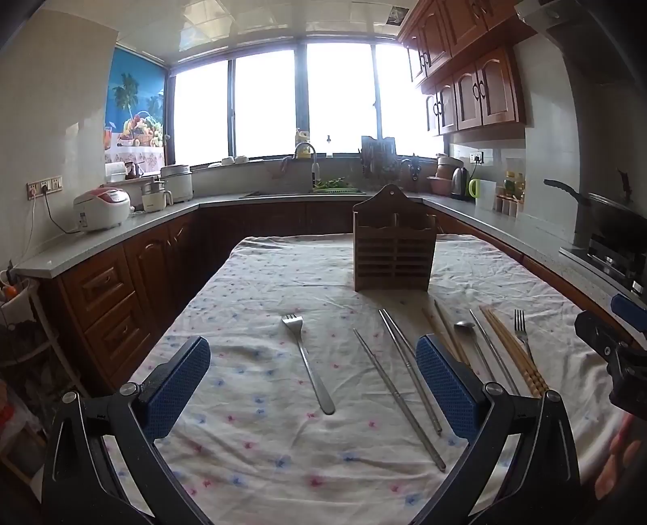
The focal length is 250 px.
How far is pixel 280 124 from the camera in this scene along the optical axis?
196.9 cm

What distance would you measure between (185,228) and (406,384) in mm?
1458

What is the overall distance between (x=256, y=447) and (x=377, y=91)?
2.425m

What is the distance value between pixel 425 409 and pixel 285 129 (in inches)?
89.06

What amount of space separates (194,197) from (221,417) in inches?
87.24

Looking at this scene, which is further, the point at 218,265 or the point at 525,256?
the point at 218,265

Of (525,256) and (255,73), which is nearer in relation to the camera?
(525,256)

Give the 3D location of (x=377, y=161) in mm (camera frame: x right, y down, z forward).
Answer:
(485, -757, 1673)

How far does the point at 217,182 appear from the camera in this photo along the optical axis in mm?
1999

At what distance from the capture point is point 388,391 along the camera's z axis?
22.9 cm

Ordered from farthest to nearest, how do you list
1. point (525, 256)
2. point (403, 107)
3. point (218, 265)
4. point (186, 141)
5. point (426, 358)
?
point (186, 141) > point (403, 107) > point (218, 265) > point (525, 256) > point (426, 358)

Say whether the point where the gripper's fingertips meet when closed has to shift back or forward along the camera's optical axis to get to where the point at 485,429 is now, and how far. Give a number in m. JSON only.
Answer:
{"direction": "back", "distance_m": 0.087}

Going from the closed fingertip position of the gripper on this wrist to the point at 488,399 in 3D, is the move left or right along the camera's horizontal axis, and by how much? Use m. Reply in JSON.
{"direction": "right", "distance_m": 0.055}

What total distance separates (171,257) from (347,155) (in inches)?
59.46

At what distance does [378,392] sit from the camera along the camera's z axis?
0.229 m

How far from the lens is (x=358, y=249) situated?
0.418 m

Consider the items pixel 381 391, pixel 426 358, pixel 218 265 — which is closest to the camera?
pixel 426 358

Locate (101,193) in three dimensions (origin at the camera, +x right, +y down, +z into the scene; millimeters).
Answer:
(-1039, -357, 874)

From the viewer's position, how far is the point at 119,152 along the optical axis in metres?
1.344

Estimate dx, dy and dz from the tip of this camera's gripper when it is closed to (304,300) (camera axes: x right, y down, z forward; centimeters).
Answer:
(-1.1, 2.5, 28.4)

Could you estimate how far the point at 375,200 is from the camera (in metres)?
0.445

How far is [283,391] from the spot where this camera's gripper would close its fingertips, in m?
0.146

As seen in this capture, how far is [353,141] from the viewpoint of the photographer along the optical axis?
1960 mm

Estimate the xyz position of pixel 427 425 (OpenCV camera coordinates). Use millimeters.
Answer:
(110, 151, 180)

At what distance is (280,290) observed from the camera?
17.67 inches

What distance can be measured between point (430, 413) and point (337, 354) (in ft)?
0.440
